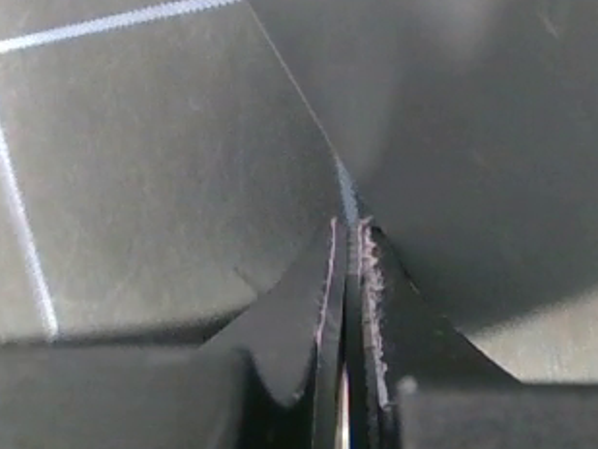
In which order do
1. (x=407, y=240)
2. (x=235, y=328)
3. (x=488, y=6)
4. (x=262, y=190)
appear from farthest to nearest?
(x=262, y=190) > (x=407, y=240) > (x=488, y=6) > (x=235, y=328)

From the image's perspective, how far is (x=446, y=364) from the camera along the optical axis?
8.2cm

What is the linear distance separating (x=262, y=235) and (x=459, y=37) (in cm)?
6.9

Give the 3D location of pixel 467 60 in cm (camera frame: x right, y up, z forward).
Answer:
(3.2, 3.1, 14.0)

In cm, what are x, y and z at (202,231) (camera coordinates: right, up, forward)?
(-2.4, -0.1, 19.1)

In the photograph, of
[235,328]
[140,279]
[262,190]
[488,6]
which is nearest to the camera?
[235,328]

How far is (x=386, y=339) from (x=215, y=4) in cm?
10.3

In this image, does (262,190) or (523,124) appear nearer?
(523,124)

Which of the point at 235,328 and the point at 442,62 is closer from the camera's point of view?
the point at 235,328

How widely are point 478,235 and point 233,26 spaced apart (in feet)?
0.232

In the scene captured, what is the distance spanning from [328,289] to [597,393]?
0.079 metres

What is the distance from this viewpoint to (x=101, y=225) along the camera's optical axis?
0.680 ft

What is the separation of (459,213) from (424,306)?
0.177 ft

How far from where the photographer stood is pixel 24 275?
0.751 ft

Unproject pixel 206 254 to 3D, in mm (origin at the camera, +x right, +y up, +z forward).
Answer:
(-23, -7, 193)

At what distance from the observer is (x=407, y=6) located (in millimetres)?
145

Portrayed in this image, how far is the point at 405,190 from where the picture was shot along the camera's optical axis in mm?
155

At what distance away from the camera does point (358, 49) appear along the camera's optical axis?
15.2 centimetres

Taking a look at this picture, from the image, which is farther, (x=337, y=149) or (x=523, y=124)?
(x=337, y=149)

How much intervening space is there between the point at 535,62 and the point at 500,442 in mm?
110

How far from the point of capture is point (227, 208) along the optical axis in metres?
0.185

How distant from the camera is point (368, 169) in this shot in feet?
0.516

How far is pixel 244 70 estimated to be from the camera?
170 mm
